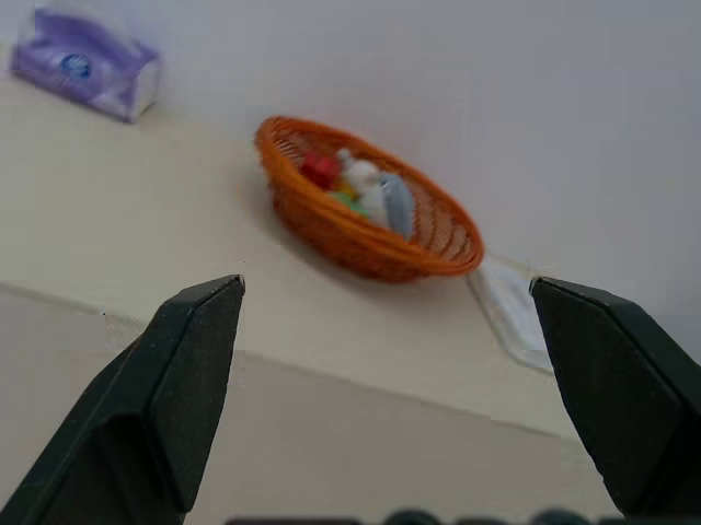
[request] Say how far the spot at pixel 369,165 is from the spot at pixel 214,329. In cm, please.
[reply] 39.4
[request] Compare the depth of the spot at pixel 345,174 and the spot at pixel 586,396; which is closer to the camera?
[reply] spot at pixel 586,396
[request] How much distance separates the camera from the spot at pixel 456,254 in cm?
[reply] 49.2
